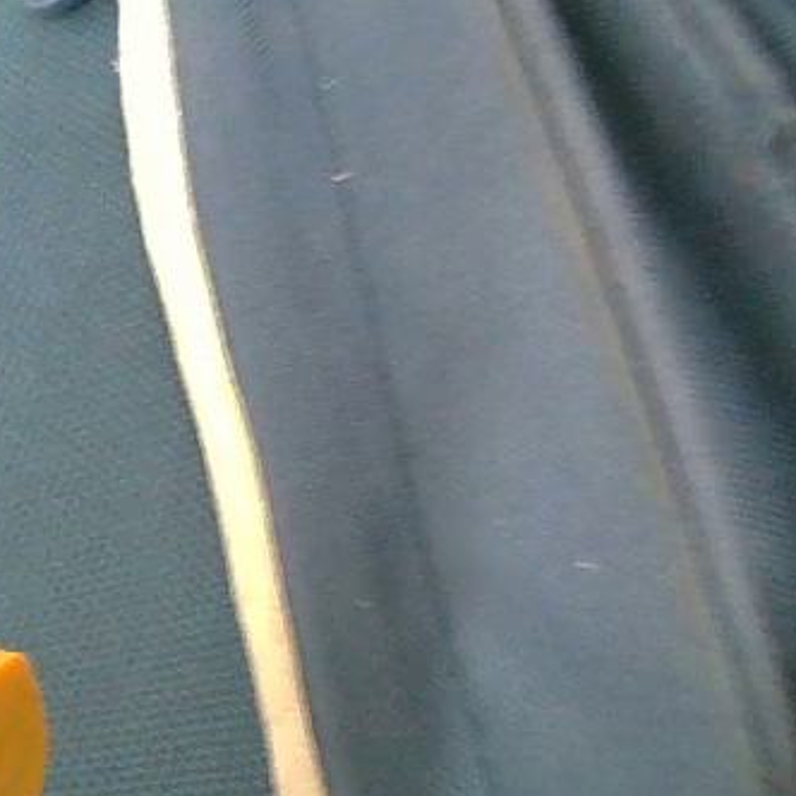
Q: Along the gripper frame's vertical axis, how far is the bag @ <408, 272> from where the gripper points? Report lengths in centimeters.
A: Up 2.9cm.
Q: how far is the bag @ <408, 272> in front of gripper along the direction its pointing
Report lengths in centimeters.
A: 3.8cm.
